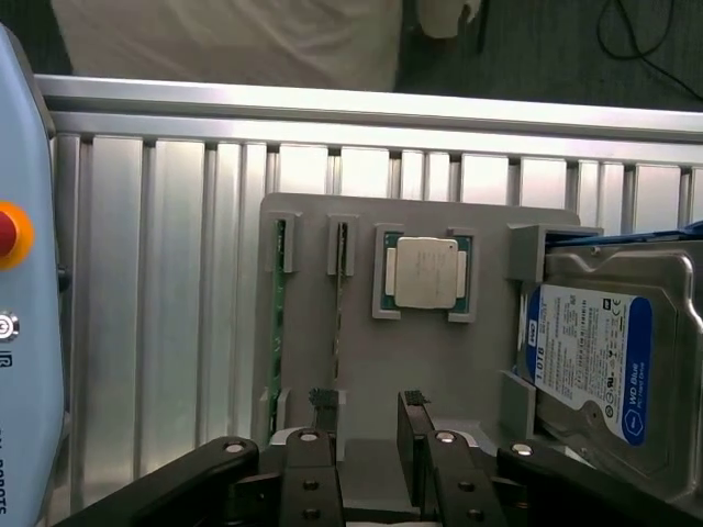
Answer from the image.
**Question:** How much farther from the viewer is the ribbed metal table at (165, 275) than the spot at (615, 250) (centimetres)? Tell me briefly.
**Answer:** Estimated 9.2 cm.

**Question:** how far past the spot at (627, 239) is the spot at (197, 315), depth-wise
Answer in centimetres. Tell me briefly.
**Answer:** Estimated 9.4 cm.

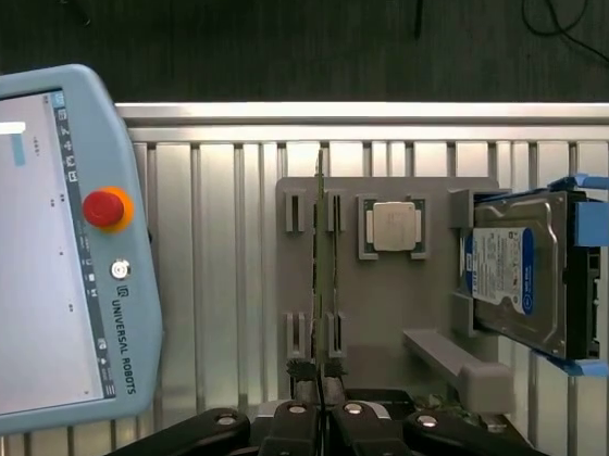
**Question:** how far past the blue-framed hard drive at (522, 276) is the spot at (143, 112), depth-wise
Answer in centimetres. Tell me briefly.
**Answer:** Estimated 9.8 cm.

